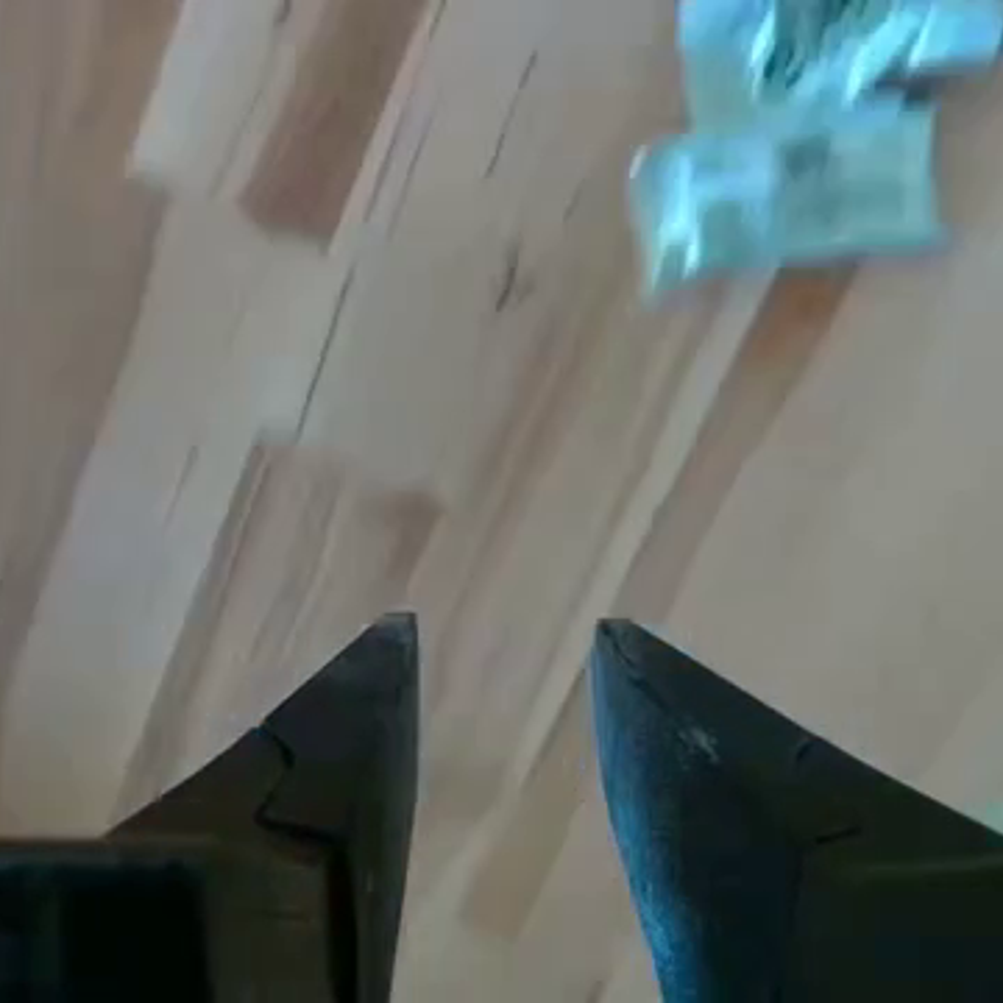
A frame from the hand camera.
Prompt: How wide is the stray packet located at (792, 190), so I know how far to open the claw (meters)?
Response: My estimate is 0.029 meters.

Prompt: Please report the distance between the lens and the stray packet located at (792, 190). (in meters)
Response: 0.182 meters, roughly.

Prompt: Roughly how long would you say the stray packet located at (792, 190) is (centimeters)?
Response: I'd guess 6.1 centimeters.

